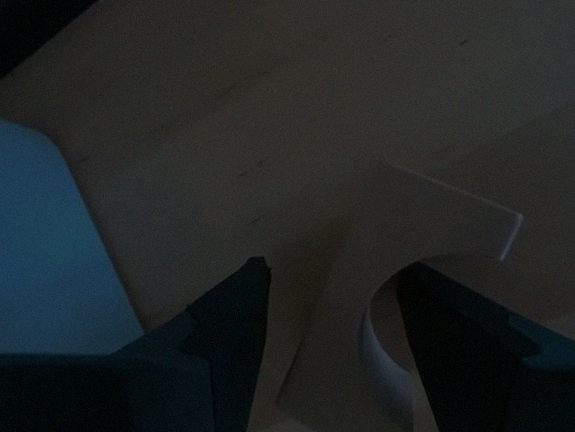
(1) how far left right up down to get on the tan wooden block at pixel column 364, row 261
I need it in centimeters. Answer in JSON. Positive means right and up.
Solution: {"right_cm": 0.7, "up_cm": 1.1}
